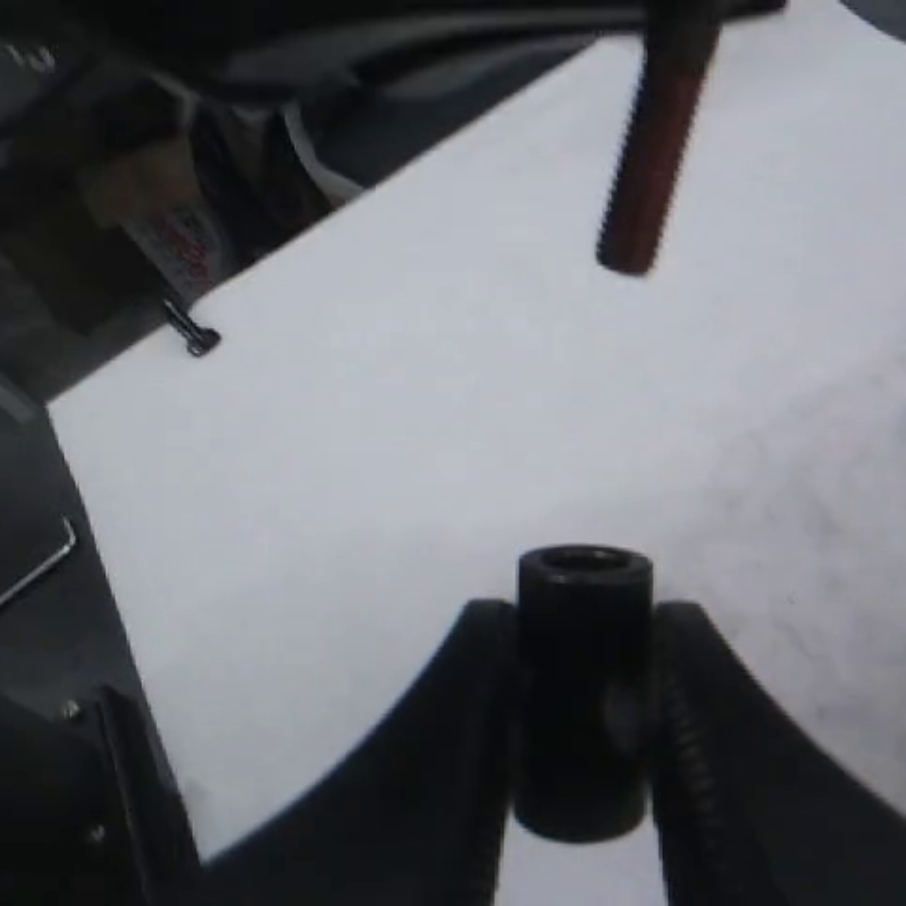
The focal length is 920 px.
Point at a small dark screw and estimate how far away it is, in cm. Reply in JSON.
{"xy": [187, 333], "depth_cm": 65.2}
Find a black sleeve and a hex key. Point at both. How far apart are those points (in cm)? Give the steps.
Black sleeve: at (584, 697), depth ≈ 10.7 cm
Hex key: at (57, 555), depth ≈ 55.9 cm
Difference across the image ≈ 32.1 cm
Depth difference = 55.9 - 10.7 = 45.2 cm
Straight-line distance = sqrt(difference across the image^2 + depth difference^2) = sqrt(32.1^2 + 45.2^2) = 55.4 cm
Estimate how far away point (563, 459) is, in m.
0.477
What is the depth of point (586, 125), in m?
0.670
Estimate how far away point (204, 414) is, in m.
0.596
